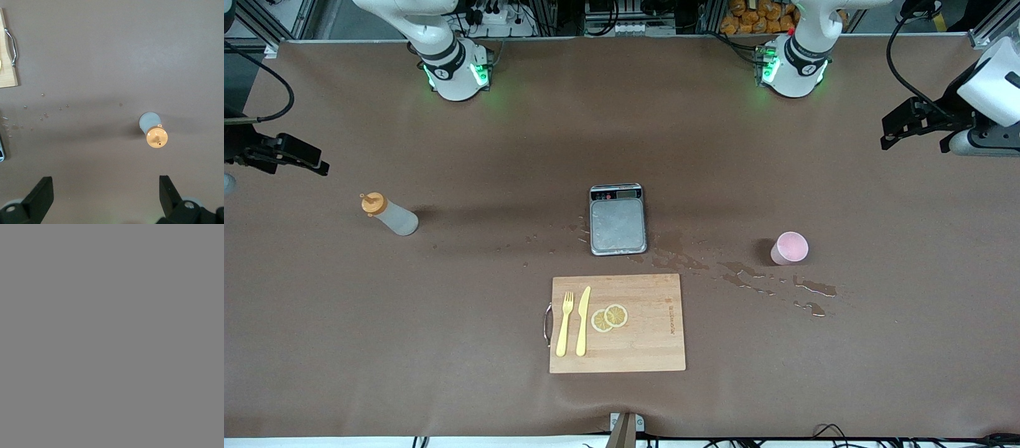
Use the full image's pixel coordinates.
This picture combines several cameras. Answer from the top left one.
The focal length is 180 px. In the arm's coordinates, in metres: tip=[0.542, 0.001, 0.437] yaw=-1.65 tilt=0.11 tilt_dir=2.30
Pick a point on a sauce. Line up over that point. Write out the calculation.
Sauce: pixel (154, 131)
Where the gripper would land: (124, 104)
Error right in the picture ≈ 0.081 m
Error up in the picture ≈ -0.043 m
Picture right, in the arm's axes = (cos(yaw), sin(yaw)) = (cos(-1.65), sin(-1.65)) = (-0.079, -0.997)
Picture up, in the arm's axes = (-sin(yaw), cos(yaw)) = (0.997, -0.079)
Move = error right × picture right + error up × picture up = 0.081 × (-0.079, -0.997) + (-0.043) × (0.997, -0.079) = (-0.049, -0.077) m
Goal = tip + move = (0.542, 0.001) + (-0.049, -0.077) = (0.493, -0.076) m
Distance to move = √((-0.049)² + (-0.077)²) = 0.091 m
Already lined up (within 0.02 m)? 0.091 ≥ 0.02, so no
